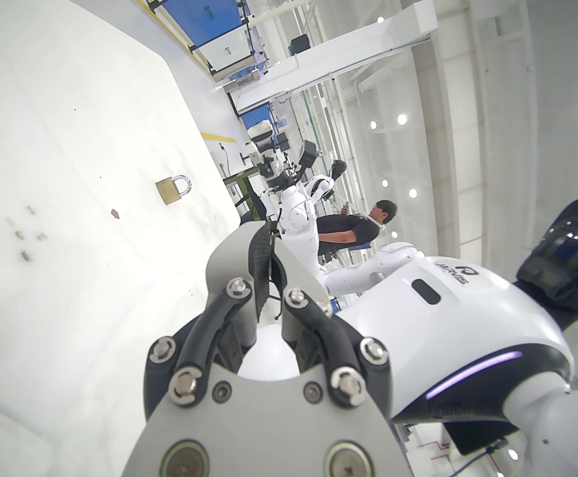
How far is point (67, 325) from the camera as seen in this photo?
0.18 meters

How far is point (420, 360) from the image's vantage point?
317 mm

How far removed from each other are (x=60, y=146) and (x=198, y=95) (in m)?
3.83

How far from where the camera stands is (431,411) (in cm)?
31.7

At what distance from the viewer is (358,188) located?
19.100 feet

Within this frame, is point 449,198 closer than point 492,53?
No

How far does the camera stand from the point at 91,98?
1.000 feet

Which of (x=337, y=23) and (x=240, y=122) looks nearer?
(x=337, y=23)

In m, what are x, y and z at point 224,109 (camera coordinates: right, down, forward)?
(-1.082, -2.922, 4.700)

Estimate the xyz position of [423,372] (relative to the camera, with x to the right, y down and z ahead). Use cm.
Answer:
(22.8, 19.9, 31.2)

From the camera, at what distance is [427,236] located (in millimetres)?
4673

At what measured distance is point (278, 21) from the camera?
4.31 metres

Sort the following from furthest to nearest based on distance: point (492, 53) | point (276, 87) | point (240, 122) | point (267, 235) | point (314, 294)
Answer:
point (240, 122)
point (276, 87)
point (492, 53)
point (267, 235)
point (314, 294)

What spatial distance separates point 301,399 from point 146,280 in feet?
1.02

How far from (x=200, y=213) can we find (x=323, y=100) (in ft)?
20.39

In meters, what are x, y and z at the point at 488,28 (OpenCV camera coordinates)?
(2.472, -2.444, 2.077)

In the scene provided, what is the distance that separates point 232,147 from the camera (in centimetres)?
429.5

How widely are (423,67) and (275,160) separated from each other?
435.6cm

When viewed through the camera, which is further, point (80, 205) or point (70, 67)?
point (70, 67)

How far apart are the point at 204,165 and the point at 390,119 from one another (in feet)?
16.49

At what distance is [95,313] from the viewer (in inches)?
8.44

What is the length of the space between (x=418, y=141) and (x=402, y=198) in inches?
55.62

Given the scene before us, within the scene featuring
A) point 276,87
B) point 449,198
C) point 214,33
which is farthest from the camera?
point 276,87
